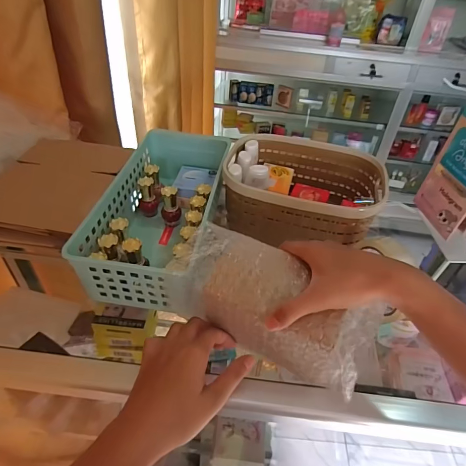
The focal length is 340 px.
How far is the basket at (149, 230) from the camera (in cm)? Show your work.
Edges: (180, 131), (103, 303)
Actual size ≈ 26.1 cm
Apparent size = √((180 − 103)² + (303 − 131)²) = 188 px
Distance = focal length × actual size / apparent size = 340 × 26.1 / 188 = 47.2 cm
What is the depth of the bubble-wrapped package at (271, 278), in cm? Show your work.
Edges: (192, 251), (375, 348)
Actual size ≈ 21.4 cm
Apparent size = √((375 − 192)² + (348 − 251)²) = 207 px
Distance = focal length × actual size / apparent size = 340 × 21.4 / 207 = 35.1 cm
